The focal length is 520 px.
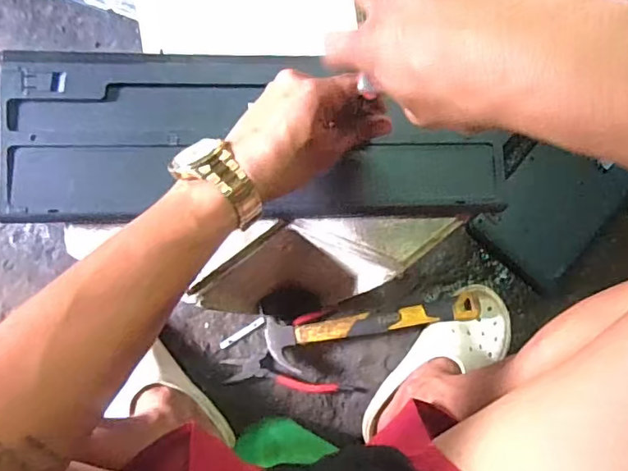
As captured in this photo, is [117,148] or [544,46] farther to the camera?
[117,148]

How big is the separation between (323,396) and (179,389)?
19.5 centimetres

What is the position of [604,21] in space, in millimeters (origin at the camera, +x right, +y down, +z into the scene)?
(106, -78, 188)

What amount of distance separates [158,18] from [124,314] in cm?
44.0

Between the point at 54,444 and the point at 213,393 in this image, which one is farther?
the point at 213,393

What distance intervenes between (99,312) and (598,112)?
0.264 meters

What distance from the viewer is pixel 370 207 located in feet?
1.554

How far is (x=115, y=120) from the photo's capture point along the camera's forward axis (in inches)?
17.89

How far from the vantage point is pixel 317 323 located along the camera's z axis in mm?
675

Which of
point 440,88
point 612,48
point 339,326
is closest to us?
point 612,48

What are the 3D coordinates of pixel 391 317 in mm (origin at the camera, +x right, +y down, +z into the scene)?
(100, 105, 668)

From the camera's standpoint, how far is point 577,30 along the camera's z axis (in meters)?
0.191

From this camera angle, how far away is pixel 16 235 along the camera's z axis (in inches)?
26.58

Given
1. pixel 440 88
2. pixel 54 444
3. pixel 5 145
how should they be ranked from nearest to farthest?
pixel 440 88 → pixel 54 444 → pixel 5 145

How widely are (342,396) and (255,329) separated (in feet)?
0.480

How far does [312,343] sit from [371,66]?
486mm

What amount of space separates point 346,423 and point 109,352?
18.16 inches

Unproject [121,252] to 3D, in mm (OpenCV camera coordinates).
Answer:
(-116, 10, 319)

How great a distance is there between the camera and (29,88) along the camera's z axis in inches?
17.38

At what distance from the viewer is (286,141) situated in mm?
359

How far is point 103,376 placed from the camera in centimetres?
29.6

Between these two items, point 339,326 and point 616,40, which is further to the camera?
point 339,326

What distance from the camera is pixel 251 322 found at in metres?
0.704
